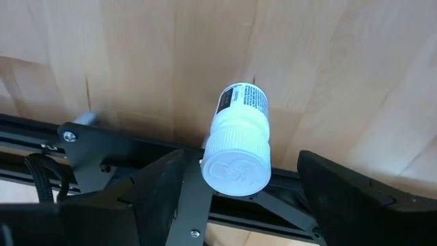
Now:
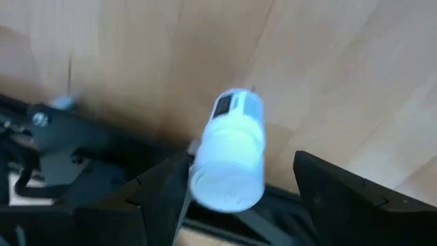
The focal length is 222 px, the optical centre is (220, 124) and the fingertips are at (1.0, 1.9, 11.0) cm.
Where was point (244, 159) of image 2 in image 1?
[247, 145]
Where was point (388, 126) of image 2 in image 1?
[395, 96]
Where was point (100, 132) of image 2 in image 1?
[122, 141]
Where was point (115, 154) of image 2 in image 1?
[137, 159]
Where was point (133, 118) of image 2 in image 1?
[150, 125]
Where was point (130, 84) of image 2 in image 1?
[141, 94]
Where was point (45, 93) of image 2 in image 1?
[71, 114]
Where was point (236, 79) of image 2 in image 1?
[237, 74]
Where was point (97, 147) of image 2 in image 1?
[121, 155]
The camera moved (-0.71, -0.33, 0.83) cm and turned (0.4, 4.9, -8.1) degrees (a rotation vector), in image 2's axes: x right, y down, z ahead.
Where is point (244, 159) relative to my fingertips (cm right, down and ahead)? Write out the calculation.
Same point in image 1: (247, 145)
Lens distortion: small
Without the rotation = (247, 145) rotated by (-0.4, -4.9, 8.1) degrees = (225, 149)
Disparity in x = 225 - 244 = -19 px
Pixels from centre = 225 - 220 = 5 px
Depth = (focal length × move right - pixels from centre × move ahead) / disparity = (222 × (-0.71) - 5 × 0.83) / (-19) = (-157.62 - 4.15) / (-19) = -161.77 / (-19) = 8.5 cm
Right of the camera = (x - centre x) × depth / focal length = (244 - 220) × 8.5 / 222 = 0.9 cm
Down from the camera = (y - centre y) × depth / focal length = (159 - 124) × 8.5 / 222 = 1.3 cm
From the fingertips = (right, down, depth) - fingertips = (0.9, 1.3, 8.5) - (1.0, 1.9, 11.0) = (-0.1, -0.6, -2.5) cm
Is that point where the fingertips would close? maybe
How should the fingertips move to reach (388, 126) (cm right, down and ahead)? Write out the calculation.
Same point in image 1: (395, 96)
Lens distortion: small
Without the rotation = (395, 96) rotated by (-0.4, -4.9, 8.1) degrees = (368, 121)
Disparity in x = 368 - 388 = -20 px
Pixels from centre = 368 - 220 = 148 px
Depth = (focal length × move right - pixels from centre × move ahead) / disparity = (222 × (-0.71) - 148 × 0.83) / (-20) = (-157.62 - 122.84) / (-20) = -280.46 / (-20) = 14.0 cm
Right of the camera ≈ 10.8 cm
Down from the camera ≈ 0.1 cm
From the fingertips = (right, down, depth) - fingertips = (10.8, 0.1, 14.0) - (1.0, 1.9, 11.0) = (9.8, -1.8, 3.0) cm
Is that point where the fingertips would close? no
